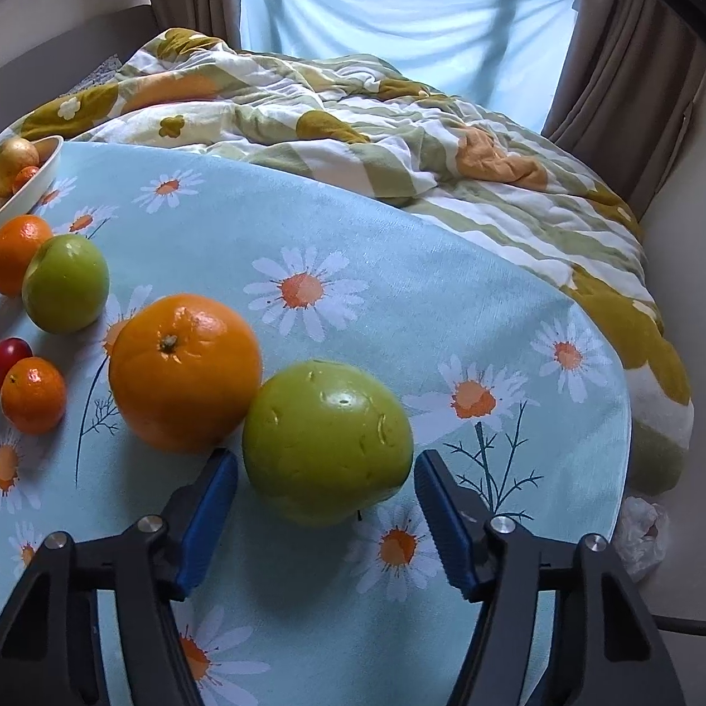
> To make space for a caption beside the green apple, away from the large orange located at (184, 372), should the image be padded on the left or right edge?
right
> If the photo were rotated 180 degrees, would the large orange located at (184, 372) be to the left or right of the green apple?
right
